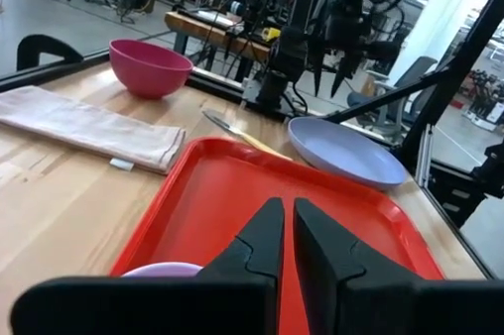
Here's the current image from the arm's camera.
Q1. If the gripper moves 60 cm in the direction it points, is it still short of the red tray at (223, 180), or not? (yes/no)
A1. no

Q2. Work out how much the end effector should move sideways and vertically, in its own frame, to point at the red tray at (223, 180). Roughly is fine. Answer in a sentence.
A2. It's 6 cm left and 12 cm down in the gripper's frame.

